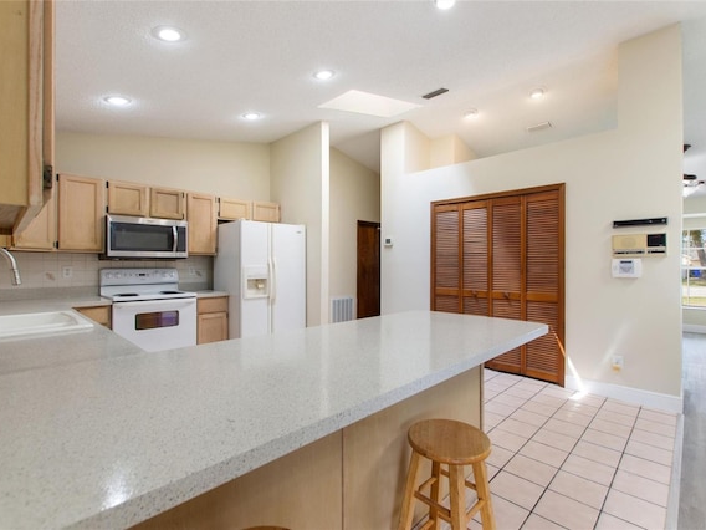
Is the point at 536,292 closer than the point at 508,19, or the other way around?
the point at 508,19

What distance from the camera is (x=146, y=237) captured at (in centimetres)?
371

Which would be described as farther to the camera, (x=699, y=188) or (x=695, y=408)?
(x=699, y=188)

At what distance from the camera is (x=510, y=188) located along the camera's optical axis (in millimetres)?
3817

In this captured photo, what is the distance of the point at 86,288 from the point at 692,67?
236 inches

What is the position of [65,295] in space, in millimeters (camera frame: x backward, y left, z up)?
(-3570, 2764, -292)

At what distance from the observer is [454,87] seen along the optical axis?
3645 millimetres

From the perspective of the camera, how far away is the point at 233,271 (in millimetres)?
4039

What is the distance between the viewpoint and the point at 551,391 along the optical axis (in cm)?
340

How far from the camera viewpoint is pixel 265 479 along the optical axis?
1.01m

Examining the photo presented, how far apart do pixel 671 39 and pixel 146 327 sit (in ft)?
16.5

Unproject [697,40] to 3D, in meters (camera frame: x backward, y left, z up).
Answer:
(-2.88, -2.76, 1.79)

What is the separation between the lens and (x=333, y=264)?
5.54 m

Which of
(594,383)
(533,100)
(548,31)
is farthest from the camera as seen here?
(533,100)

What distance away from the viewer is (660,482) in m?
2.01

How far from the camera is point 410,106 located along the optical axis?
4235mm

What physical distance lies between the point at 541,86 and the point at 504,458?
3582mm

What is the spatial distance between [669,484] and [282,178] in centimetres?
462

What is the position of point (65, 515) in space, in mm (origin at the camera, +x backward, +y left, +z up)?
(-483, 374, -325)

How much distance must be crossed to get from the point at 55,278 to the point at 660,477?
4.93 meters

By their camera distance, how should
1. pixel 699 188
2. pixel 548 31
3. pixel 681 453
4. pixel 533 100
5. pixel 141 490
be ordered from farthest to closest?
pixel 699 188 > pixel 533 100 > pixel 548 31 > pixel 681 453 > pixel 141 490

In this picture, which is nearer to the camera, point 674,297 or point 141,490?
point 141,490

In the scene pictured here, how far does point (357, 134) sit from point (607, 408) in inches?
165
